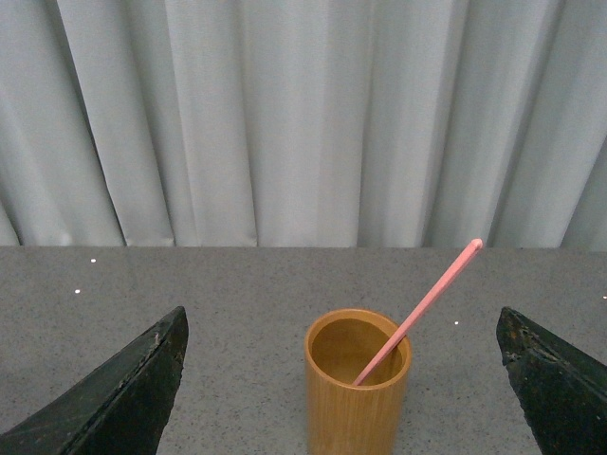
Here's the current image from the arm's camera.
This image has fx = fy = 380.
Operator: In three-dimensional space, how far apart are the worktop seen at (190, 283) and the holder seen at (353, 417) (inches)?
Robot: 13.9 inches
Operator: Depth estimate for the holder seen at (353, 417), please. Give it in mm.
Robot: 267 millimetres
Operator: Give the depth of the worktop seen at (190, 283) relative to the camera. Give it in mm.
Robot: 551 millimetres
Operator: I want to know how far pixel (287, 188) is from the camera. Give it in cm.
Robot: 59.8 centimetres
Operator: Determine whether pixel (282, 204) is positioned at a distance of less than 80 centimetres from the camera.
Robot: yes
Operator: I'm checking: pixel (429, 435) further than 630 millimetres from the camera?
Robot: no
